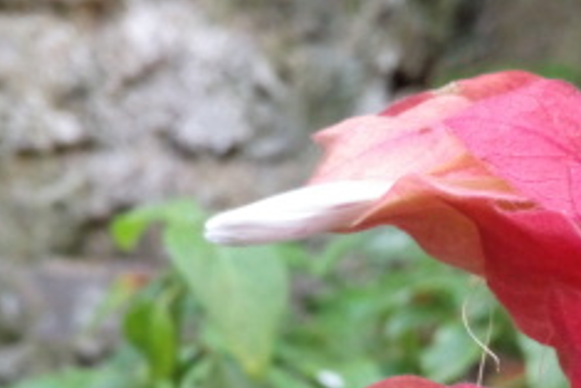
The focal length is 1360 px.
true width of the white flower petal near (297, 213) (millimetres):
5
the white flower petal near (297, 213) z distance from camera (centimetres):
14.8
